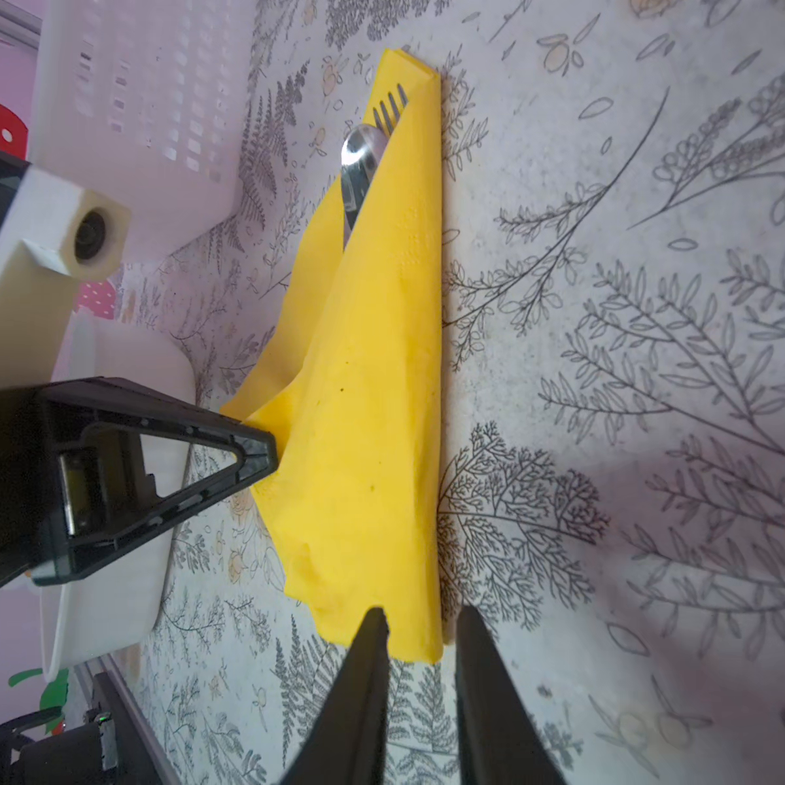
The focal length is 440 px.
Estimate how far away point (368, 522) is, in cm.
14.7
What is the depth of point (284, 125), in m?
0.26
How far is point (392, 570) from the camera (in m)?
0.14
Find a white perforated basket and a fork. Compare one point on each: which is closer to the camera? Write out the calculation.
White perforated basket: at (138, 104), depth ≈ 23.6 cm
Fork: at (383, 112), depth ≈ 17.5 cm
Depths: 17.5 < 23.6
Answer: fork
